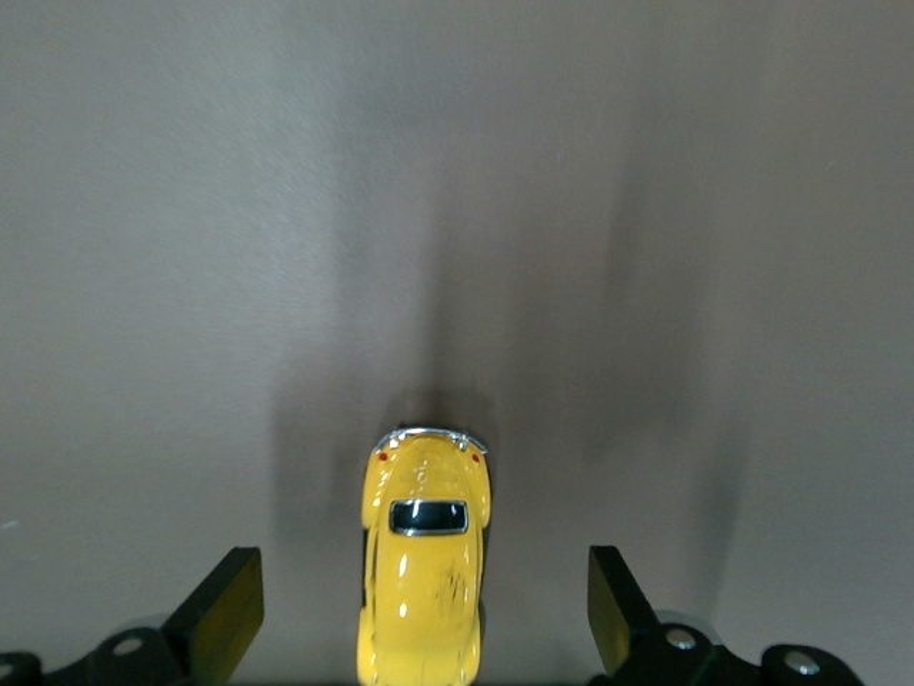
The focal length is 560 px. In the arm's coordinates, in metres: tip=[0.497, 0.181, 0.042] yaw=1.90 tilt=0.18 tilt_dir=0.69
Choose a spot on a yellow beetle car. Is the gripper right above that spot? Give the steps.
Yellow beetle car: at (426, 496)
Going straight down, the gripper lands at: (426, 539)
Offset right in the picture ≈ 0.001 m
Offset up in the picture ≈ 0.011 m
Picture right, in the arm's axes = (cos(yaw), sin(yaw)) = (cos(1.90), sin(1.90)) = (-0.323, 0.946)
Picture up, in the arm's axes = (-sin(yaw), cos(yaw)) = (-0.946, -0.323)
Move = offset right × picture right + offset up × picture up = 0.001 × (-0.323, 0.946) + 0.011 × (-0.946, -0.323) = (-0.011, -0.003) m
Goal = tip + move = (0.497, 0.181) + (-0.011, -0.003) = (0.486, 0.178) m
Distance to move = √((-0.011)² + (-0.003)²) = 0.011 m
Lined up (within 0.02 m)? 0.011 < 0.02, so yes
